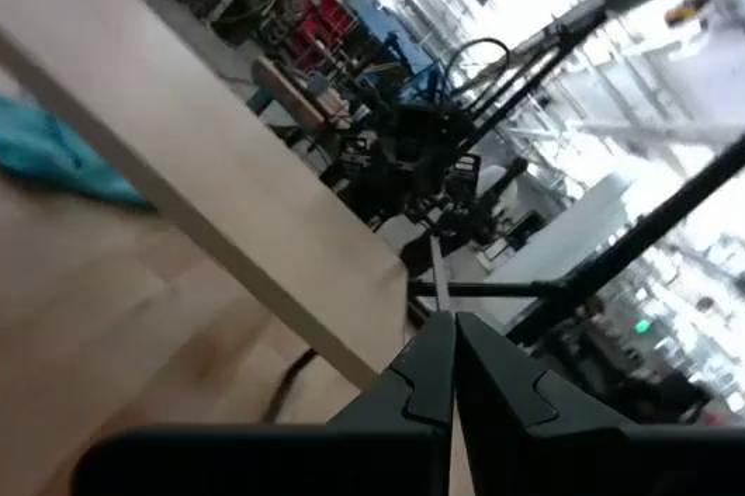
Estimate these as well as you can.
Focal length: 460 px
how far left right up down to get on the turquoise cloth near (37, 148)
A) left by 11.7 inches; up by 0.6 inches
B) right by 11.7 inches; up by 0.6 inches
A
Would the gripper still be short of the turquoise cloth near (37, 148) after advancing 20 inches in the direction it points?
A) Yes
B) No
B
